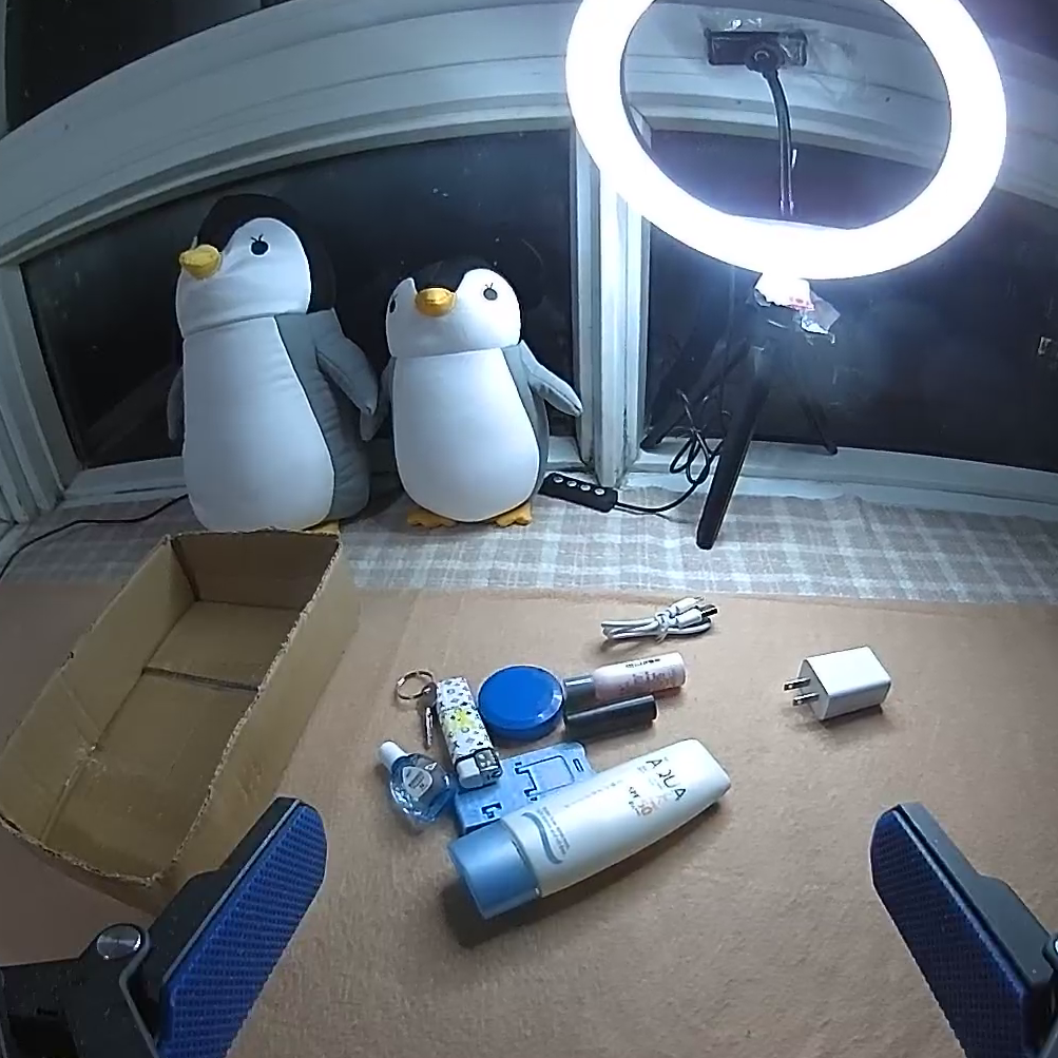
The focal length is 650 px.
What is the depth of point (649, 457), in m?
0.588
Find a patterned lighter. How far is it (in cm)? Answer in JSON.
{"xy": [473, 752], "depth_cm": 33.8}
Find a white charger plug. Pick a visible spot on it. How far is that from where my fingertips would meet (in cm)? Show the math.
Where the fingertips would meet: at (603, 796), depth ≈ 12.9 cm
White charger plug: at (842, 681), depth ≈ 36.6 cm
Ahead = object depth - fingertip depth = 36.6 - 12.9 = 23.7 cm
Right of the fingertips ≈ 14.4 cm
Down from the fingertips ≈ 0.2 cm
Distance = sqrt(ahead^2 + right^2 + down^2) = sqrt(23.7^2 + 14.4^2 + 0.2^2) = 27.7 cm
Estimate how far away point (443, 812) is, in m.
0.328
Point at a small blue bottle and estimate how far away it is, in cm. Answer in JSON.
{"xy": [420, 786], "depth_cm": 31.9}
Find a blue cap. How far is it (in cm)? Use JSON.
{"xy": [489, 862], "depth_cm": 27.7}
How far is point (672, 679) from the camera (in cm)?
38.6
